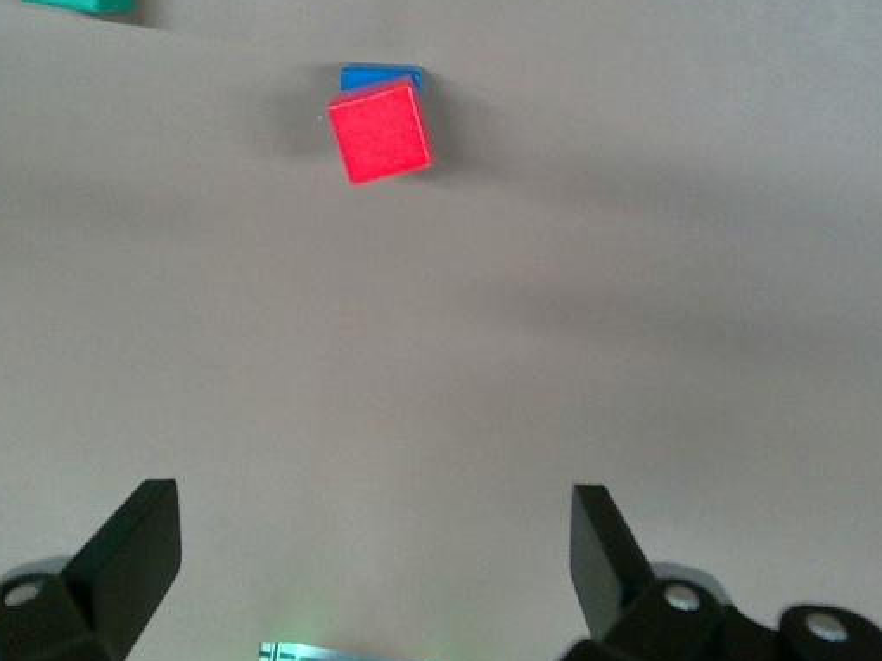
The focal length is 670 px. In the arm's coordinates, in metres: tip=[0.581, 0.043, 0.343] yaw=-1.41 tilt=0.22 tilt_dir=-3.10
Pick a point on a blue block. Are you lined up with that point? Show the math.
Blue block: pixel (355, 73)
Going straight down, the gripper lands at: (419, 183)
Gap right in the picture ≈ -0.038 m
Gap up in the picture ≈ 0.082 m
Picture right, in the arm's axes = (cos(yaw), sin(yaw)) = (cos(-1.41), sin(-1.41)) = (0.160, -0.987)
Picture up, in the arm's axes = (-sin(yaw), cos(yaw)) = (0.987, 0.160)
Move = gap right · picture right + gap up · picture up = -0.038 · (0.160, -0.987) + 0.082 · (0.987, 0.160) = (0.075, 0.051) m
New position = tip + move = (0.581, 0.043) + (0.075, 0.051) = (0.656, 0.094) m
Length of the move = √(0.075² + 0.051²) = 0.091 m
Lined up (within 0.02 m)? 0.091 ≥ 0.02, so no
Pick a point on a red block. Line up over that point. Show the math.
Red block: pixel (377, 116)
Going straight down, the gripper lands at: (419, 183)
Gap right in the picture ≈ -0.022 m
Gap up in the picture ≈ 0.060 m
Picture right, in the arm's axes = (cos(yaw), sin(yaw)) = (cos(-1.41), sin(-1.41)) = (0.160, -0.987)
Picture up, in the arm's axes = (-sin(yaw), cos(yaw)) = (0.987, 0.160)
Move = gap right · picture right + gap up · picture up = -0.022 · (0.160, -0.987) + 0.060 · (0.987, 0.160) = (0.056, 0.031) m
New position = tip + move = (0.581, 0.043) + (0.056, 0.031) = (0.637, 0.074) m
Length of the move = √(0.056² + 0.031²) = 0.064 m
Lined up before the move (within 0.02 m)? 0.064 ≥ 0.02, so no
